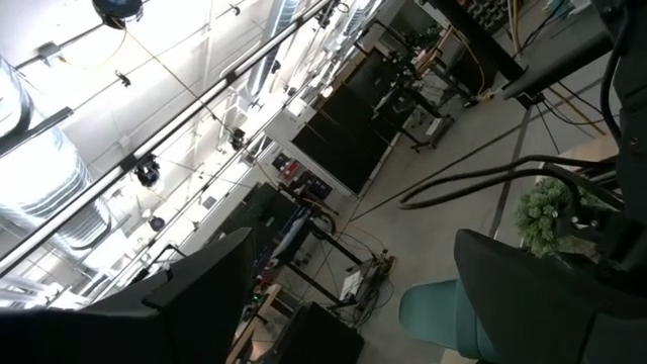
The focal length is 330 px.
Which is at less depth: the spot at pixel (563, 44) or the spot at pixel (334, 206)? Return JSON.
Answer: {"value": "spot at pixel (563, 44)"}
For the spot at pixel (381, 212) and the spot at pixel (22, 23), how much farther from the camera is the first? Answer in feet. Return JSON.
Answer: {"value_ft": 8.0}
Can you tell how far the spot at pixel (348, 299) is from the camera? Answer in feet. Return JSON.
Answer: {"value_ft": 10.5}
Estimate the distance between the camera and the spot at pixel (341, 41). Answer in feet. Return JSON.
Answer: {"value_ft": 16.3}
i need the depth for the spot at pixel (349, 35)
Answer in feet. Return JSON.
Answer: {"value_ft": 16.3}
